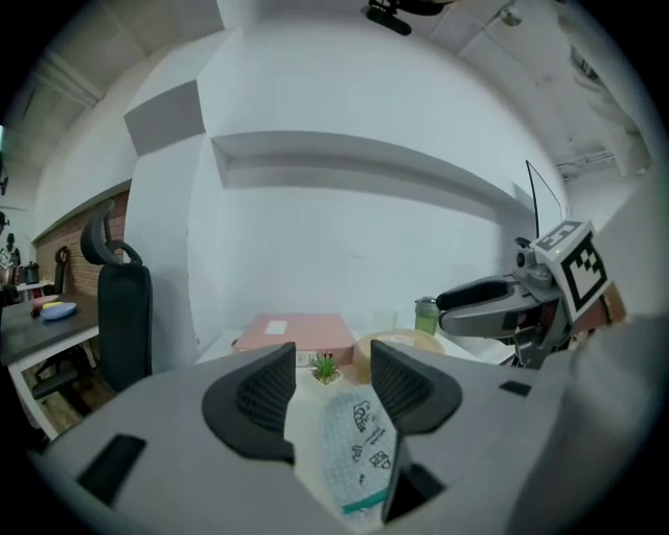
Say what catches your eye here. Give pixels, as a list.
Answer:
- pouch [356, 449]

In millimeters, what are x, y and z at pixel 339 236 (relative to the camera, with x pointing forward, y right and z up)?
(669, 24, 122)

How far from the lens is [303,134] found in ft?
1.554

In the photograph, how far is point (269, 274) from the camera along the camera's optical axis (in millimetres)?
634

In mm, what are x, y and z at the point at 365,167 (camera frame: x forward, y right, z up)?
(666, 149, 459)

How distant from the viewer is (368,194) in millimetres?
678

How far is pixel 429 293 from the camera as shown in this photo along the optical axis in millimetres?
754

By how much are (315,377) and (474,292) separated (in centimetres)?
31.5

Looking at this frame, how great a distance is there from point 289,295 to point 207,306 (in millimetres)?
334

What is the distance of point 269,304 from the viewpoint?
2.096 feet

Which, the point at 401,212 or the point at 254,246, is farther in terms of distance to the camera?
the point at 401,212

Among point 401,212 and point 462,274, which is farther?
point 462,274

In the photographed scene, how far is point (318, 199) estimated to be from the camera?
2.121 feet

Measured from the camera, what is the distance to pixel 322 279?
666 millimetres

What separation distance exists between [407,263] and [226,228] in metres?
0.843

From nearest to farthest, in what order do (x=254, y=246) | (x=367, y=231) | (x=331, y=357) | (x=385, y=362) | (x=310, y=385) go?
1. (x=385, y=362)
2. (x=310, y=385)
3. (x=331, y=357)
4. (x=254, y=246)
5. (x=367, y=231)

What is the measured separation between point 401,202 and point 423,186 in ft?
0.598

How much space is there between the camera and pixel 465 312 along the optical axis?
0.432ft
